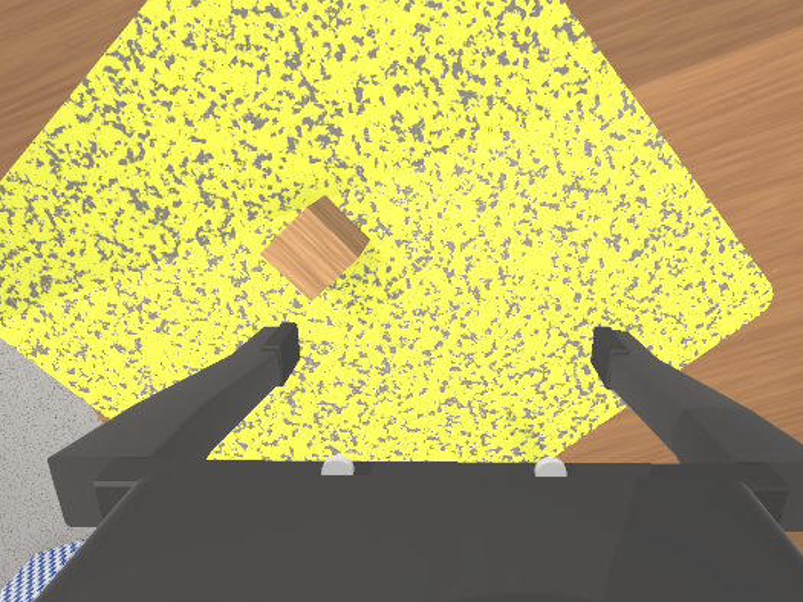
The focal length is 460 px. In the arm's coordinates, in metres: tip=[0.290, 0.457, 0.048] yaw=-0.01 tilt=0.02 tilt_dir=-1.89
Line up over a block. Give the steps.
Block: at (315, 248)
Spot straight below the gripper: (449, 226)
Error right in the picture ≈ -0.070 m
Error up in the picture ≈ -0.004 m
Picture right, in the arm's axes = (cos(yaw), sin(yaw)) = (cos(-0.01), sin(-0.01)) = (1.000, -0.010)
Picture up, in the arm's axes = (-sin(yaw), cos(yaw)) = (0.010, 1.000)
Move = error right · picture right + error up · picture up = -0.070 · (1.000, -0.010) + (-0.004) · (0.010, 1.000) = (-0.070, -0.003) m
Goal = tip + move = (0.290, 0.457) + (-0.070, -0.003) = (0.220, 0.454) m
Distance to move = √((-0.070)² + (-0.003)²) = 0.070 m
Lined up before the move (within 0.02 m)? 0.070 ≥ 0.02, so no
